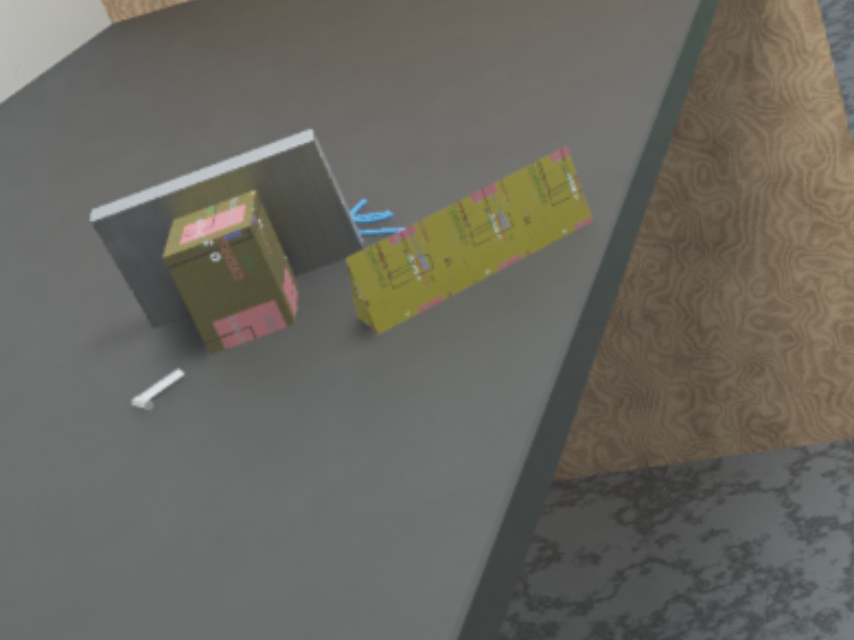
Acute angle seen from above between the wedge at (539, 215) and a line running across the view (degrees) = 23
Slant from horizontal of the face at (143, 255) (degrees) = 80
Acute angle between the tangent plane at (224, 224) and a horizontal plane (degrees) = 2
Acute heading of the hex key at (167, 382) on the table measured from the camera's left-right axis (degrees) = 43
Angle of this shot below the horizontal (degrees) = 24
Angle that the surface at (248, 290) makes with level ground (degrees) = 90
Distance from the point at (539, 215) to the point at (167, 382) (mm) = 237
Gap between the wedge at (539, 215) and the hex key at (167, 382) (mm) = 107
